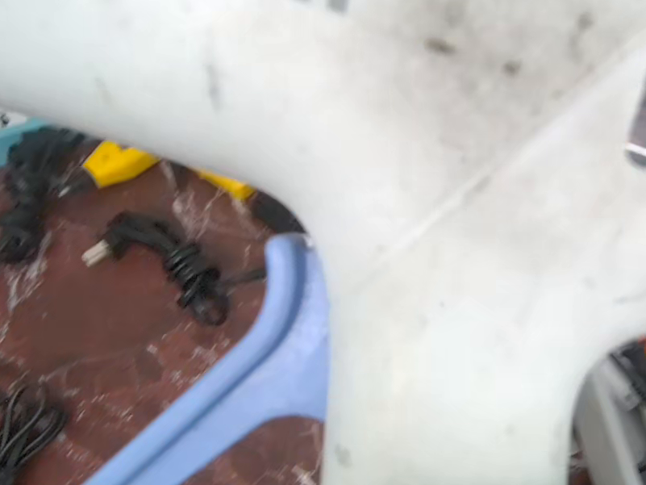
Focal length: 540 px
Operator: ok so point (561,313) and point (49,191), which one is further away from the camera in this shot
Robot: point (49,191)
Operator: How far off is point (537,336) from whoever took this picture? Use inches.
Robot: 2.4
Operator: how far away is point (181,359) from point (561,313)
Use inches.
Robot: 16.3
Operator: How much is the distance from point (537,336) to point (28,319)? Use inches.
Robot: 18.5
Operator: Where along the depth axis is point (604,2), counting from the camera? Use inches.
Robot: 2.2
